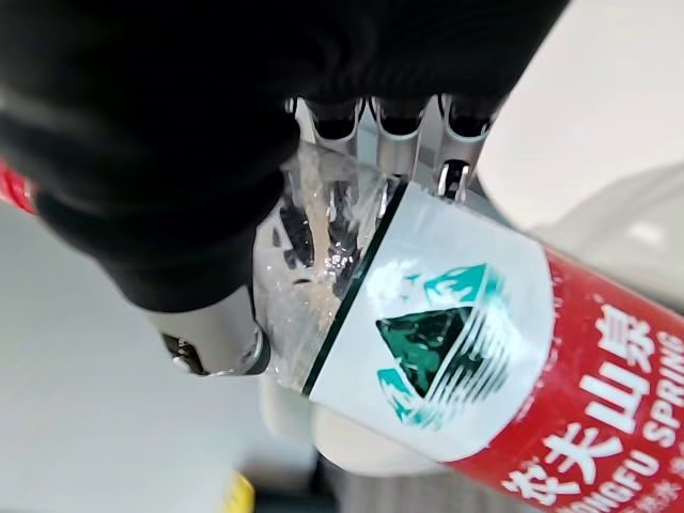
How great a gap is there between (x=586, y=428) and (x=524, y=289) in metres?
0.033

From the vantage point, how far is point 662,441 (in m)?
0.074

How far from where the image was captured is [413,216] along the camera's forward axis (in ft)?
0.286

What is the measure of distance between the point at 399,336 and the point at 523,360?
0.027 m

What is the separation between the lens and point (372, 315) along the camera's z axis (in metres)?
0.082

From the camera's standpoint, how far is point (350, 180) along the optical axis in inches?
3.45

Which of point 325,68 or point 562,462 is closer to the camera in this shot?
point 325,68

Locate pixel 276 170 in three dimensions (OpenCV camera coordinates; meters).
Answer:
(-0.009, -0.018, 0.060)

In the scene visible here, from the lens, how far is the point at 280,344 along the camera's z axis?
0.299ft

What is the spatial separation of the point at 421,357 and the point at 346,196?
1.75 inches

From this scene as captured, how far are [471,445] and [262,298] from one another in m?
0.064

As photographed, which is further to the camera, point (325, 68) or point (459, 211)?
point (459, 211)

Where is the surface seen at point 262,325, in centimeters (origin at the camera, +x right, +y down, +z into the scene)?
(-1.8, 1.4, 9.0)

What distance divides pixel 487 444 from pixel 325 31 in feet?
0.304

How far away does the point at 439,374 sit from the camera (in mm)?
80

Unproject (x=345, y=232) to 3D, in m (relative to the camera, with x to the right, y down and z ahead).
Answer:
(0.005, -0.011, 0.086)

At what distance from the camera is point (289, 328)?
0.293ft

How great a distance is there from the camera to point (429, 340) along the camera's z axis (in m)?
0.079

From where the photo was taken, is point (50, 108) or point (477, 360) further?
point (477, 360)

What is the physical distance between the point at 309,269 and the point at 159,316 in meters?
0.036

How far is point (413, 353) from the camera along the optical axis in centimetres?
8.0
